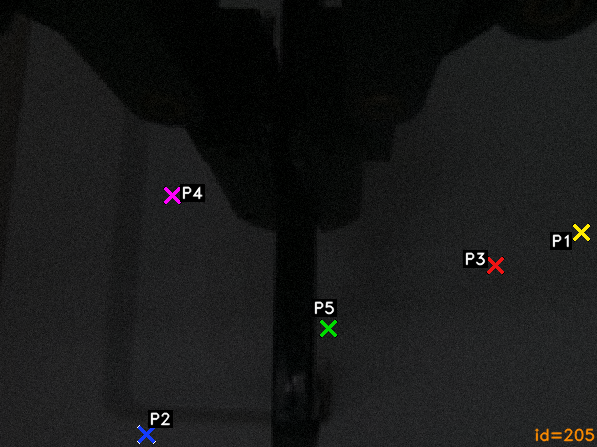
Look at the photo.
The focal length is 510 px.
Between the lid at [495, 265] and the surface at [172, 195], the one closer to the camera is the lid at [495, 265].
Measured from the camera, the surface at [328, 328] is 16.0 centimetres away.
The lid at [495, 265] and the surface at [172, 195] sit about 11.0 centimetres from each other.
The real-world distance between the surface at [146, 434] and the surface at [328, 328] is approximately 6.6 centimetres.
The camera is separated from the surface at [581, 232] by 14.9 centimetres.
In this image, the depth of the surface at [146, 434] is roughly 16.4 centimetres.
